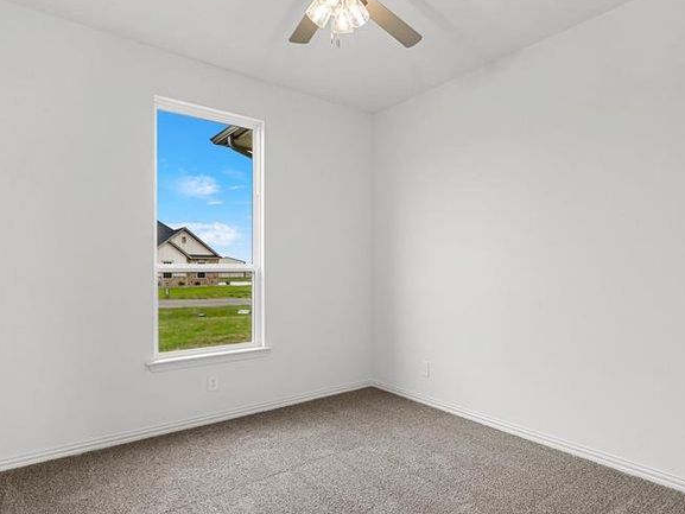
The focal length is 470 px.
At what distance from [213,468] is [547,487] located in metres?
1.89

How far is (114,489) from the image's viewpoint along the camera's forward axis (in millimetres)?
2627

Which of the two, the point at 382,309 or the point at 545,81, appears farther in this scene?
the point at 382,309

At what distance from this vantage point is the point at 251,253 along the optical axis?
4011 millimetres

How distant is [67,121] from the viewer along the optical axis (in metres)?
3.19

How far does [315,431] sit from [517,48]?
301cm

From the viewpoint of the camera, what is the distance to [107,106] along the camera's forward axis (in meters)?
3.33

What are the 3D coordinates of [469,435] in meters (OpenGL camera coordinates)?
(0.89, -1.23, -3.08)

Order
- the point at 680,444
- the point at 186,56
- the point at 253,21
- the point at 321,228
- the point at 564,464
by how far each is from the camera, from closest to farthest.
the point at 680,444, the point at 564,464, the point at 253,21, the point at 186,56, the point at 321,228

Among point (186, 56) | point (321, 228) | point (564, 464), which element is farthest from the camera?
point (321, 228)

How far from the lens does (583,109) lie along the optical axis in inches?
105

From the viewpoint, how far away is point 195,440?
329 cm

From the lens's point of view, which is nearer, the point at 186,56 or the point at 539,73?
the point at 539,73

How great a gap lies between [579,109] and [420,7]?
3.71 feet

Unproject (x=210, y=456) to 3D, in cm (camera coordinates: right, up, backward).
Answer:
(-79, -123, -301)

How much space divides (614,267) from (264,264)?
261cm

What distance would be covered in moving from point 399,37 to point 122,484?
276 cm

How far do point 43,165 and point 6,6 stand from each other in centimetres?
89

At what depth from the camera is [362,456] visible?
112 inches

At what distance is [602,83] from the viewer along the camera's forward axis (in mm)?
2572

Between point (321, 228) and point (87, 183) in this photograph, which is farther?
point (321, 228)

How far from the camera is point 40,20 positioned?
3.13 m

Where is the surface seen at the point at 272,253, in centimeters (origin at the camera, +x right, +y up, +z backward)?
(-54, 2, -396)
